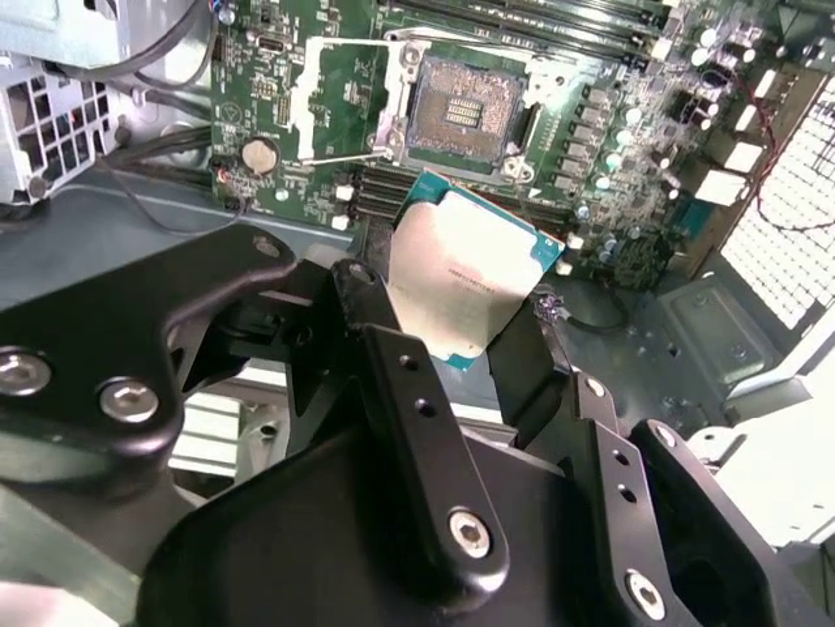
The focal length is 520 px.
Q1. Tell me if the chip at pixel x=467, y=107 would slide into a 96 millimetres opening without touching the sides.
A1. Yep.

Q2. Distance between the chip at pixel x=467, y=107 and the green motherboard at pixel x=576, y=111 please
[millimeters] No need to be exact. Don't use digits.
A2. Sixty-two millimetres.

